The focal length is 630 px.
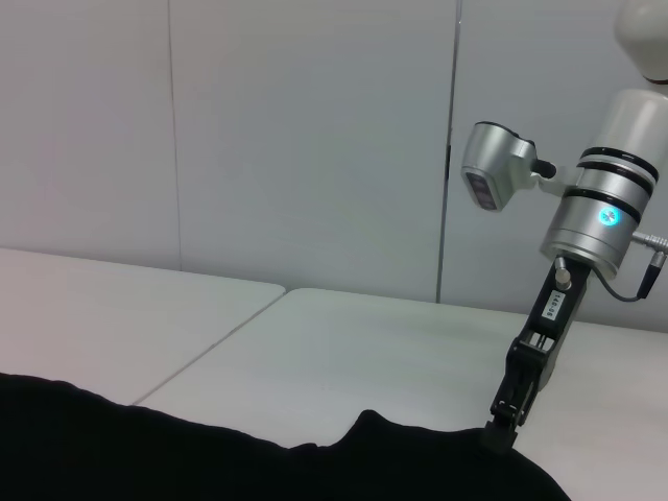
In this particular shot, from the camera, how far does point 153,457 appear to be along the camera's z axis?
1.488ft

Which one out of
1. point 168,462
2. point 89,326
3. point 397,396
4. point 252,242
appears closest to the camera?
point 168,462

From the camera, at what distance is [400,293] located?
0.822 metres

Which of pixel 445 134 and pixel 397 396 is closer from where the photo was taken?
pixel 397 396

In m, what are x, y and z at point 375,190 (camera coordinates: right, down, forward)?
(0.061, -0.080, 0.800)

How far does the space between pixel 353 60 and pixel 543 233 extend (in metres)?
0.306

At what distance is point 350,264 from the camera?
836mm

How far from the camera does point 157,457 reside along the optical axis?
45.4cm

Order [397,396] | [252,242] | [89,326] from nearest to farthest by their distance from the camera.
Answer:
[397,396], [89,326], [252,242]

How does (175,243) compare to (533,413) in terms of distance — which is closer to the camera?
(533,413)

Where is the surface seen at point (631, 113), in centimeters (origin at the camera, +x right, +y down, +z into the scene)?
(22.1, -10.2, 46.5)

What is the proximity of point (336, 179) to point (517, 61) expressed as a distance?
9.92 inches

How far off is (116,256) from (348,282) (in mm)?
357

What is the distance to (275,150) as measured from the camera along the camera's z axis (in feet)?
2.715

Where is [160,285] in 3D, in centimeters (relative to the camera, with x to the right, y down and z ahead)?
(-22.2, 4.2, 84.8)

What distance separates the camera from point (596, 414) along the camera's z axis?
538 millimetres

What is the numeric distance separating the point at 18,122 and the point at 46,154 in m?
0.061

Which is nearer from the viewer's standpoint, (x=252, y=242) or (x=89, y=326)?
(x=89, y=326)

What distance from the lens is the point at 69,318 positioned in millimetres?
725

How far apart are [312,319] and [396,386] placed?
18.4 cm

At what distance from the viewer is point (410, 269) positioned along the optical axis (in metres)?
0.812

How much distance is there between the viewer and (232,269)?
0.893 meters

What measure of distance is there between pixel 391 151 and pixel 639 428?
1.354 feet
